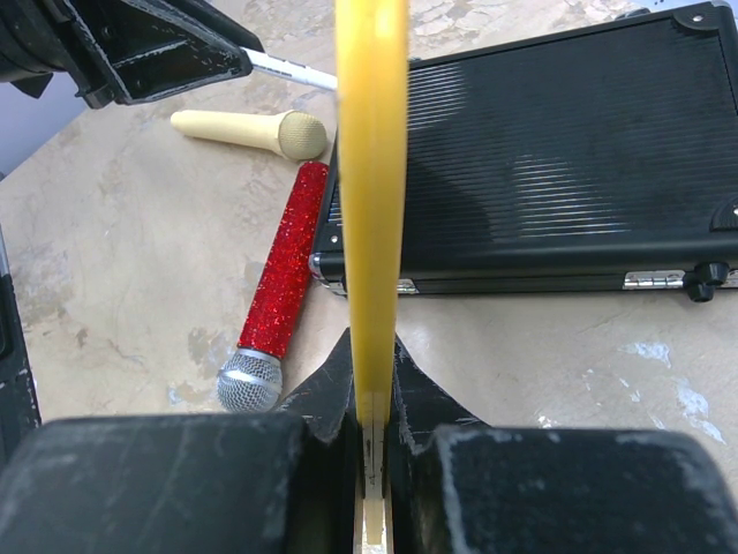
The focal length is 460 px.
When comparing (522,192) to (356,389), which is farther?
(522,192)

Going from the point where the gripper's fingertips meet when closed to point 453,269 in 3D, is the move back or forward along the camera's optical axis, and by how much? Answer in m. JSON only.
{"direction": "forward", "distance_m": 0.153}

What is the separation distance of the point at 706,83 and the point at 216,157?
472 millimetres

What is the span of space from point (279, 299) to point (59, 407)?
281mm

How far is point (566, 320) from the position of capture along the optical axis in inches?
12.38

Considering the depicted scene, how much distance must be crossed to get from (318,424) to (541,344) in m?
0.270

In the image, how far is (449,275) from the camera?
12.16 inches

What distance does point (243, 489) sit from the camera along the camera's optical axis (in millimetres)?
31

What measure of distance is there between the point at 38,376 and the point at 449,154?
0.485m

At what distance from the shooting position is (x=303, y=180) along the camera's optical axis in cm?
41.0

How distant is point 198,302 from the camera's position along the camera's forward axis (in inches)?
17.56

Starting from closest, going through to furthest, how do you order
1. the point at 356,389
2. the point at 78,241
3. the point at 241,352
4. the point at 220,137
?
the point at 356,389
the point at 241,352
the point at 220,137
the point at 78,241

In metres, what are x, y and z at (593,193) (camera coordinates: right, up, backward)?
(0.135, 0.057, -0.283)

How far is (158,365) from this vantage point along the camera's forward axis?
0.431 meters

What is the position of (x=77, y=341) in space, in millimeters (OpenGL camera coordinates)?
(-325, -61, -486)

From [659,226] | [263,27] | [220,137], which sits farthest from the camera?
[263,27]

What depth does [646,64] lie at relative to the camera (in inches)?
12.18

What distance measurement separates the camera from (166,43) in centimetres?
25.1

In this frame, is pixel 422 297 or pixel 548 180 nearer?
pixel 548 180

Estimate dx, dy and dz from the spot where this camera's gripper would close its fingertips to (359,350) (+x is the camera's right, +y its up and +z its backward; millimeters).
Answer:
(-2, 6, 69)

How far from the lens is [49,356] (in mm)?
491

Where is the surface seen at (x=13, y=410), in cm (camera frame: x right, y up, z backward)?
(-38.4, -13.2, -47.1)

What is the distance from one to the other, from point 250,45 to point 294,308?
0.638 feet

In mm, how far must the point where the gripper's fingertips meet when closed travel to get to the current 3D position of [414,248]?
170

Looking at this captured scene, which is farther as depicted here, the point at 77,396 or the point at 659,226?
the point at 77,396

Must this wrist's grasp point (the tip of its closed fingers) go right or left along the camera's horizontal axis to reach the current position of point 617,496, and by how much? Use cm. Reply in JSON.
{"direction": "right", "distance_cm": 1.7}

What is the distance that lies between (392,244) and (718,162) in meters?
0.288
